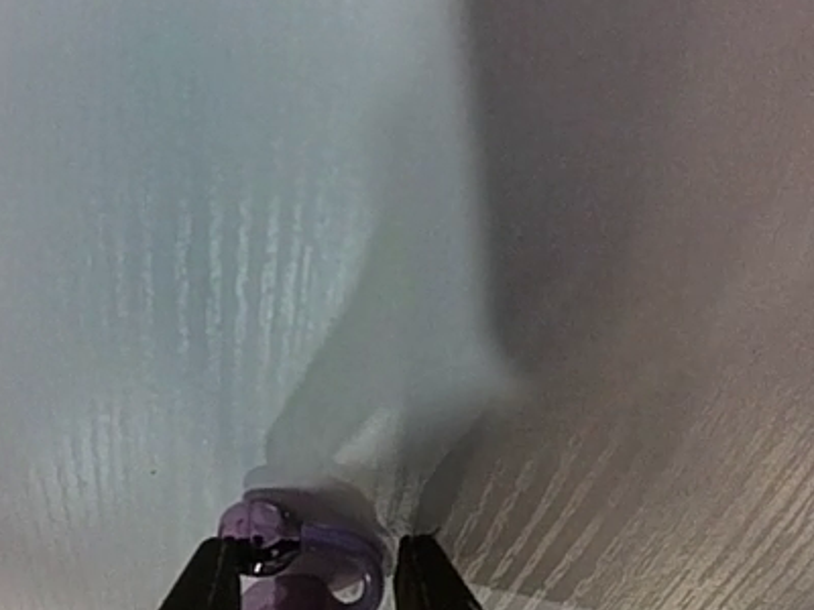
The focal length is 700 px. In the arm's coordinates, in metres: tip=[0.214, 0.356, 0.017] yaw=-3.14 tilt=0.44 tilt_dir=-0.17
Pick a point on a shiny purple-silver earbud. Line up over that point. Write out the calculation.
Shiny purple-silver earbud: pixel (302, 562)
Where the gripper would land: (330, 543)
Offset right in the picture ≈ -0.004 m
Offset up in the picture ≈ -0.005 m
Picture right, in the arm's axes = (cos(yaw), sin(yaw)) = (cos(-3.14), sin(-3.14)) = (-1.000, -0.002)
Picture up, in the arm's axes = (-sin(yaw), cos(yaw)) = (0.002, -1.000)
Move = offset right × picture right + offset up × picture up = -0.004 × (-1.000, -0.002) + (-0.005) × (0.002, -1.000) = (0.004, 0.005) m
Goal = tip + move = (0.214, 0.356) + (0.004, 0.005) = (0.218, 0.361) m
Distance to move = √(0.004² + 0.005²) = 0.006 m
Lined up to begin with (within 0.02 m)? 0.006 < 0.02, so yes
